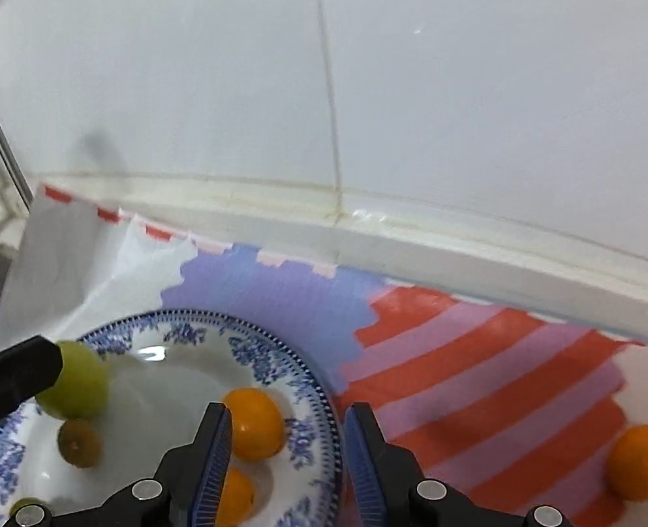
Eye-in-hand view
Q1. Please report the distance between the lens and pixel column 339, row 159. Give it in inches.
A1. 9.8 in from the camera.

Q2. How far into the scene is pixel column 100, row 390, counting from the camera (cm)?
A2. Somewhere near 19.2 cm.

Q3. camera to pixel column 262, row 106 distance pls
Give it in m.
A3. I'd estimate 0.243 m.

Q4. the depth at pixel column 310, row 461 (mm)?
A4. It's 173 mm away.

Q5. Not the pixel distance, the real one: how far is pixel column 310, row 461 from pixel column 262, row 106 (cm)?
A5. It's about 20.9 cm.

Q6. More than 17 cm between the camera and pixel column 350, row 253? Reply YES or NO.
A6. YES

